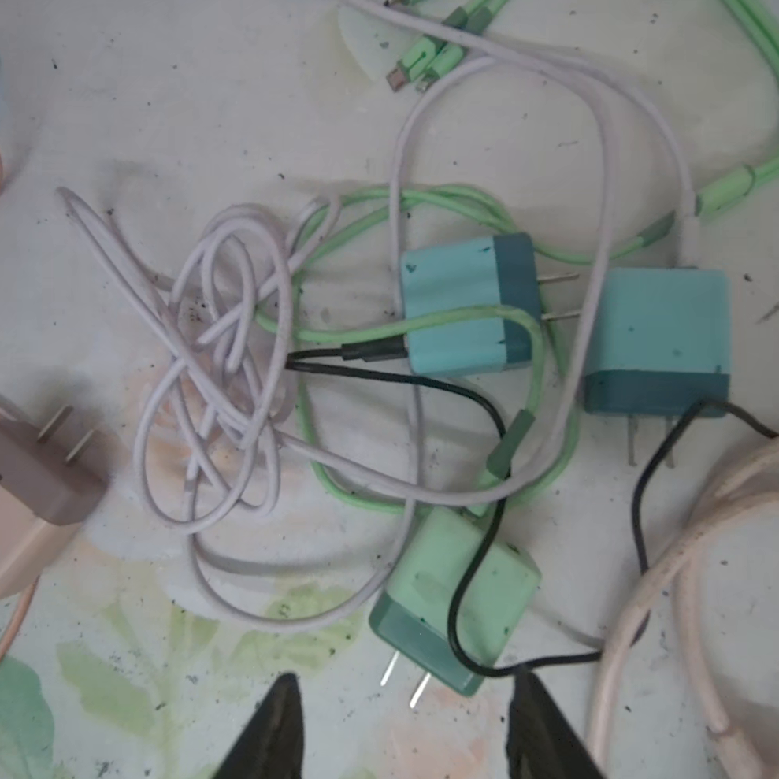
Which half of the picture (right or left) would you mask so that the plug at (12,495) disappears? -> left
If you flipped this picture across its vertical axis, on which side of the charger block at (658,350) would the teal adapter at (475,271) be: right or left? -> right
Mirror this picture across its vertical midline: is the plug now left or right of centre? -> right
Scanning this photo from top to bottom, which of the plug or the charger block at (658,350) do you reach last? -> the plug
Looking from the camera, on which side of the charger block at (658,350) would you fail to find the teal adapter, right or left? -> right
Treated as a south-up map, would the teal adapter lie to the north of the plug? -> no
